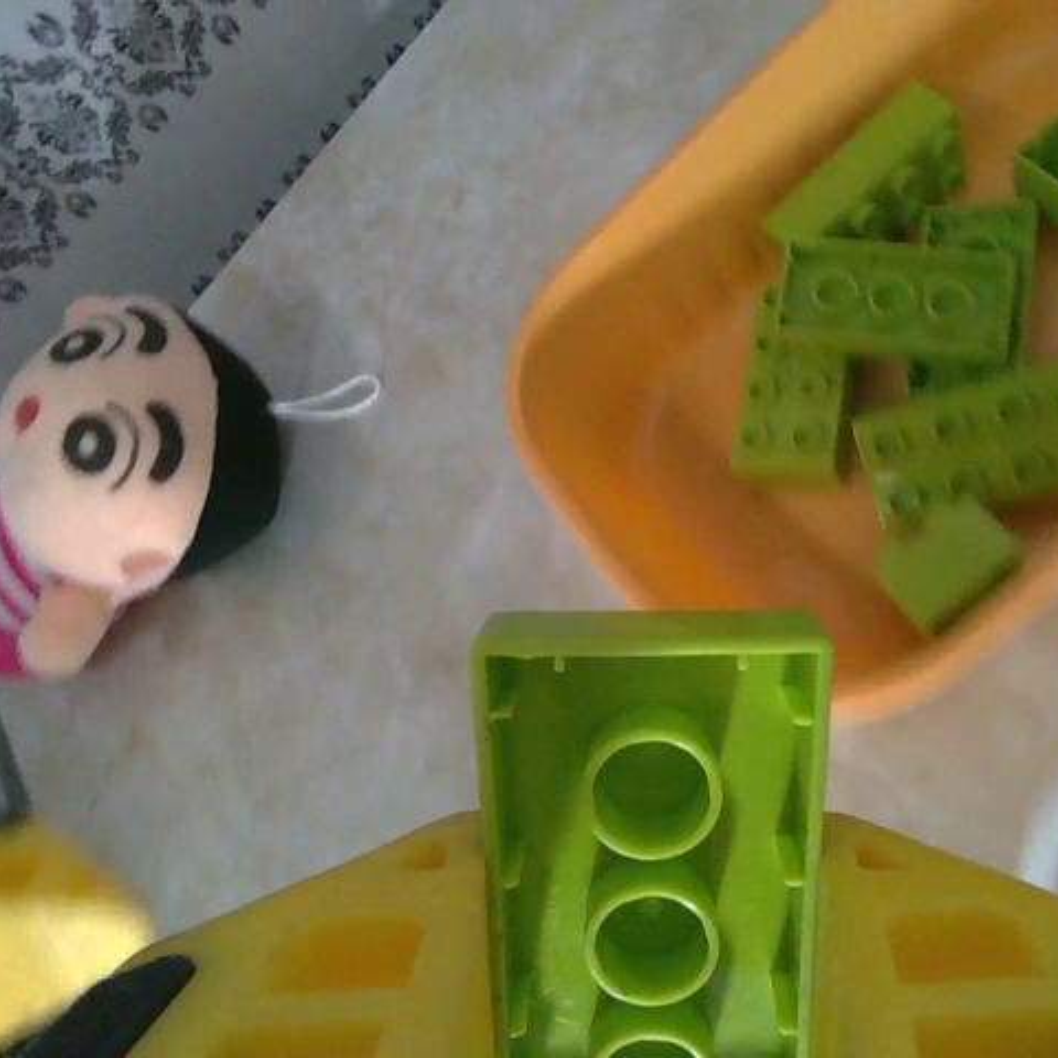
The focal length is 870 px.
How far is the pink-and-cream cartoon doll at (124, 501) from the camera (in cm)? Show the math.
Actual size ≈ 9.5 cm
Edge pixels: (0, 398), (203, 567)
Size in pixels = √((203 − 0)² + (567 − 398)²) = 264 px
Distance = focal length × actual size ÷ size in pixels = 870 × 9.5 ÷ 264 = 31.3 cm
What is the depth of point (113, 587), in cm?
33.2
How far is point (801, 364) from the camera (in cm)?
26.3
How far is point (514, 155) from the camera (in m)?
0.38
